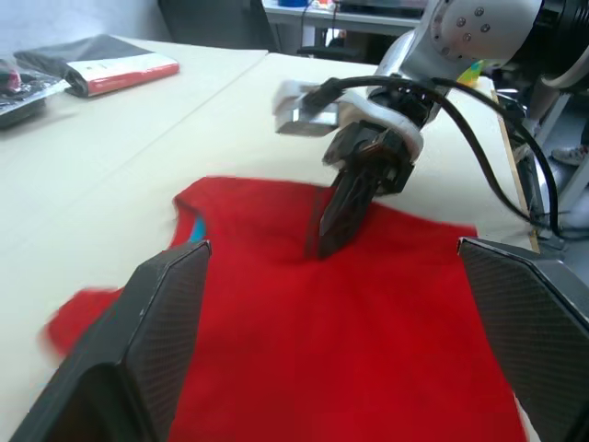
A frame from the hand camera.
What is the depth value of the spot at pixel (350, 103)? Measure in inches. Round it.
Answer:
I'd estimate 9 in.
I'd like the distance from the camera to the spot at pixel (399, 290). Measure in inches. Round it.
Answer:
Roughly 9 in.
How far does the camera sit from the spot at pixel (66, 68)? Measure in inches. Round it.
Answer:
19 in.
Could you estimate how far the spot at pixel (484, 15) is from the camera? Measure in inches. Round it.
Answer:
It's roughly 9 in from the lens.
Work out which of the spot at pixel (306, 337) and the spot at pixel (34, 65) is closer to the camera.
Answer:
the spot at pixel (306, 337)
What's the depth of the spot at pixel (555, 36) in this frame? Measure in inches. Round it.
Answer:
About 9 in.
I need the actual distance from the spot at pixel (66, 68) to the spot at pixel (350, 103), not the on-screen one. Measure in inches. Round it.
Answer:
Estimated: 17 in.
